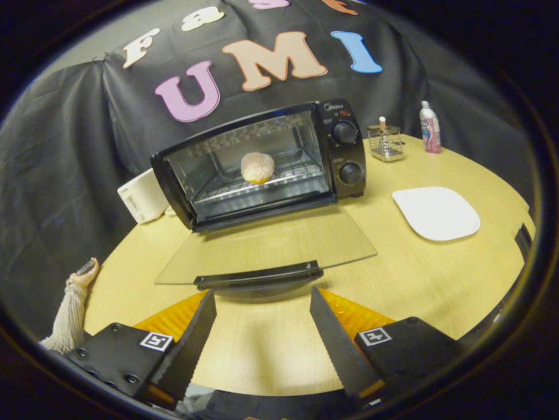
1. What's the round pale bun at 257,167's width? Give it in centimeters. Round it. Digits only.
6
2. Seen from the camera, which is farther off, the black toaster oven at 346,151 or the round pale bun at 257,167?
round pale bun
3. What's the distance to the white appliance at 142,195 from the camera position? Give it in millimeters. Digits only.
516
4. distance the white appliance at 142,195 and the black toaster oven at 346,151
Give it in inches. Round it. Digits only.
23
